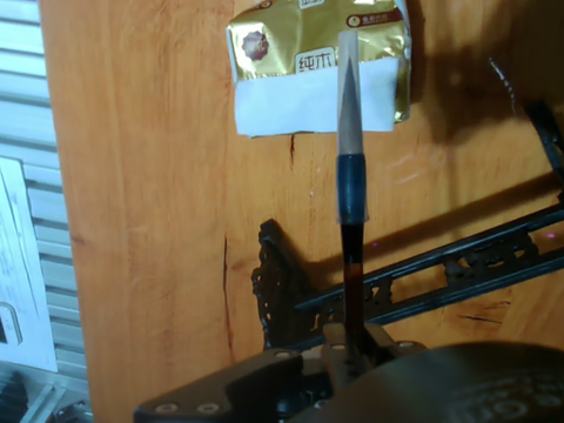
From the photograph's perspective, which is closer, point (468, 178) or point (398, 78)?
point (398, 78)

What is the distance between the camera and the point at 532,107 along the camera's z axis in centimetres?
40.0

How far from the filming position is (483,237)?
38.7cm

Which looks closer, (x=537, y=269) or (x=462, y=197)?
(x=537, y=269)

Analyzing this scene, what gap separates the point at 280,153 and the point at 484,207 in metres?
0.180

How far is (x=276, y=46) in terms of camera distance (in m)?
0.364

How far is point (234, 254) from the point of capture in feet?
1.732

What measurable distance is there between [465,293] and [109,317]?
0.405 m

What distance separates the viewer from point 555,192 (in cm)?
44.1

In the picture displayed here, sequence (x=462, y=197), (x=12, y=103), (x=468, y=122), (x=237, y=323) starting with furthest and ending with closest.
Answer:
(x=237, y=323)
(x=12, y=103)
(x=462, y=197)
(x=468, y=122)

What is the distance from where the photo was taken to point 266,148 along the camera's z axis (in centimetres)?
46.4

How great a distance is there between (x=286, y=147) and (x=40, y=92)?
0.229m

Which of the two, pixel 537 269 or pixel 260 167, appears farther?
pixel 260 167

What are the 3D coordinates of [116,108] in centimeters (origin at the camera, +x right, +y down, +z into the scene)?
(-14.7, -9.1, 46.9)

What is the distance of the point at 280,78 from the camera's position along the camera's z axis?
0.370 metres

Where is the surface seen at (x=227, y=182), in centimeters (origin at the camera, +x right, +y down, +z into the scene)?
(-5.0, -2.7, 48.8)

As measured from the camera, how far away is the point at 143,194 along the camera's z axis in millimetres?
510

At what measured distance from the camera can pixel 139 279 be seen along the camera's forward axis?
566 mm

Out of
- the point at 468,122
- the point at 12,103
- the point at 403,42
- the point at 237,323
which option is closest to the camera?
the point at 403,42

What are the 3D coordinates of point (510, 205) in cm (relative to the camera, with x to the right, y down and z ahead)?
(19.1, -0.5, 45.3)

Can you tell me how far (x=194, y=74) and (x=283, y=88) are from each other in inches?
4.09

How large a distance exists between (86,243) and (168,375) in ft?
0.639

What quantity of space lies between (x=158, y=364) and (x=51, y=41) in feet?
1.237
